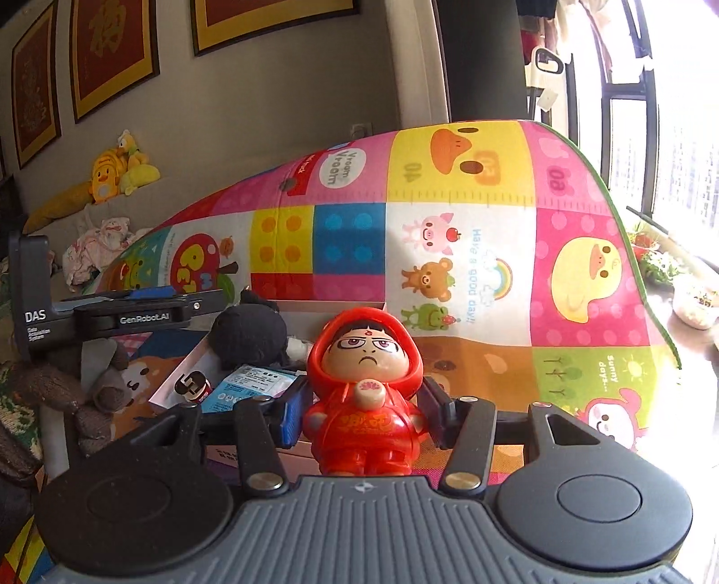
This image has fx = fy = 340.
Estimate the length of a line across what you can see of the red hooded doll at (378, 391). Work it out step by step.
True size ≈ 3.7 cm
Edges: (314, 391), (416, 391)
Size in pixels = 416 - 314 = 102 px
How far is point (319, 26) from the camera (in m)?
0.929
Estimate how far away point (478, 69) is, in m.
0.661
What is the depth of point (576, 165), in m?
0.370
